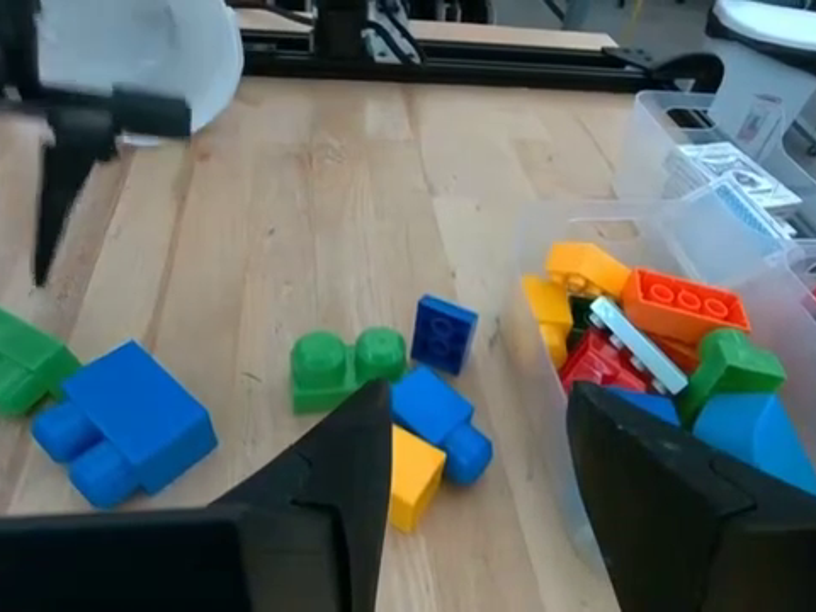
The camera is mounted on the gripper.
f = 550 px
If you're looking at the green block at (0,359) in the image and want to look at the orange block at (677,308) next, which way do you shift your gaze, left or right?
right
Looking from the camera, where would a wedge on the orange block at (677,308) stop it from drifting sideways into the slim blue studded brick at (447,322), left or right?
left
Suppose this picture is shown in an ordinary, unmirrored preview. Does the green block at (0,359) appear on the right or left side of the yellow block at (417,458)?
left
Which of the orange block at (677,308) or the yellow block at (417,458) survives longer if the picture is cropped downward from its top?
the yellow block
